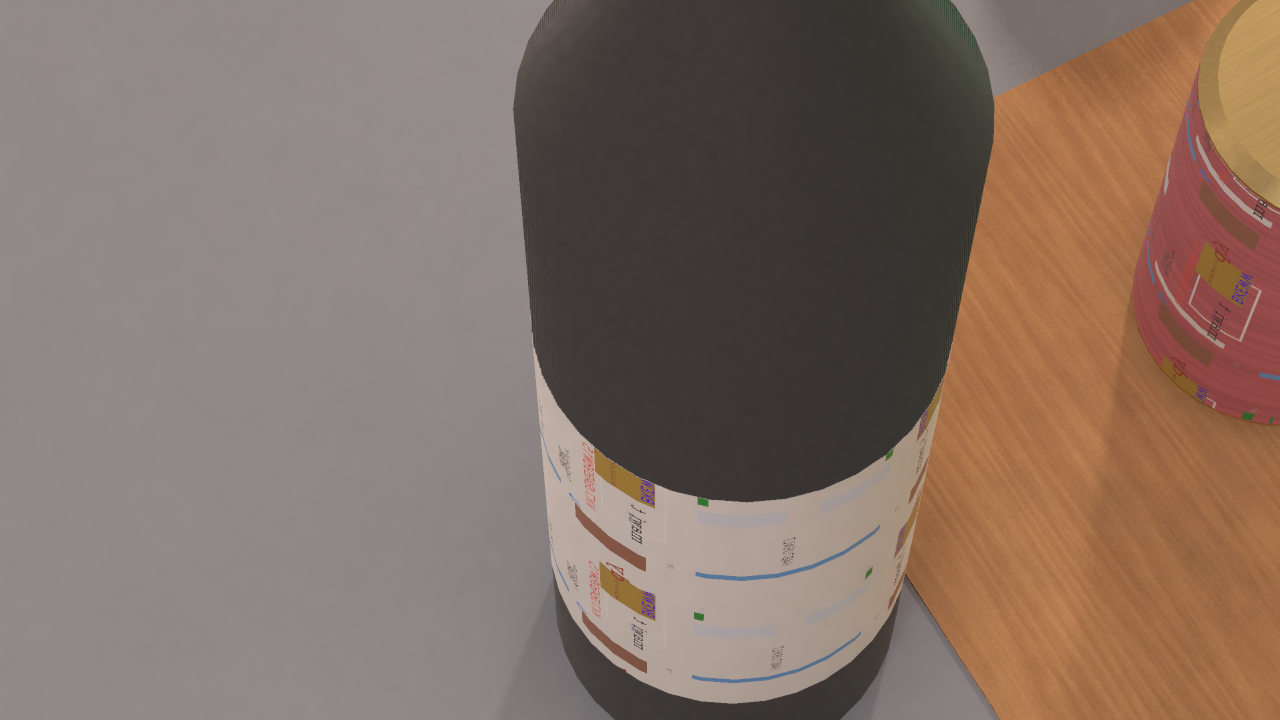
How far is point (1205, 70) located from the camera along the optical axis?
654 mm

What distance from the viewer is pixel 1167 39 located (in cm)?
78.6

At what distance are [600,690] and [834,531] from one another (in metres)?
0.129

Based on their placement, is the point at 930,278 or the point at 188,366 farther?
the point at 188,366

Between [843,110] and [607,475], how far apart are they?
12.7 cm

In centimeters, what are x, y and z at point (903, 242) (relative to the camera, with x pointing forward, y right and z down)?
(48.1, 4.6, -2.1)

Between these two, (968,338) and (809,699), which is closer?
(809,699)

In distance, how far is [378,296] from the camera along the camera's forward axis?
0.750 m

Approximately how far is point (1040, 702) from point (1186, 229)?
12.5 cm

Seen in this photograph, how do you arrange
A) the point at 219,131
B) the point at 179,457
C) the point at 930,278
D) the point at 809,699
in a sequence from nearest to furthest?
the point at 930,278
the point at 809,699
the point at 179,457
the point at 219,131

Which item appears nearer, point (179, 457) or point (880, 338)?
point (880, 338)

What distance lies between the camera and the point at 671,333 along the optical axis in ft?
1.613

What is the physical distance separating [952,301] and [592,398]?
0.238 ft

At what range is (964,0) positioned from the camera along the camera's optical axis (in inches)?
31.27

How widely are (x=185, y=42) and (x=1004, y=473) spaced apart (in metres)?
0.265

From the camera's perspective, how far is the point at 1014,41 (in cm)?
78.7

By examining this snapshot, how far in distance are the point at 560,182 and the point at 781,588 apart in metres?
0.140

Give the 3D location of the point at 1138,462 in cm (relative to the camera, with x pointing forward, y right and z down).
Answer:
(72.5, 13.2, 2.7)

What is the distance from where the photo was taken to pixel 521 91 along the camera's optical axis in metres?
0.500

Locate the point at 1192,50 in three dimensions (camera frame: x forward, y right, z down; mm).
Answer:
(785, 158, -89)

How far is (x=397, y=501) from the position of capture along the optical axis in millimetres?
722

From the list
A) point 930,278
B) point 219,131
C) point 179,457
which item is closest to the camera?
point 930,278

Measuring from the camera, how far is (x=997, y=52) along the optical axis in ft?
2.578
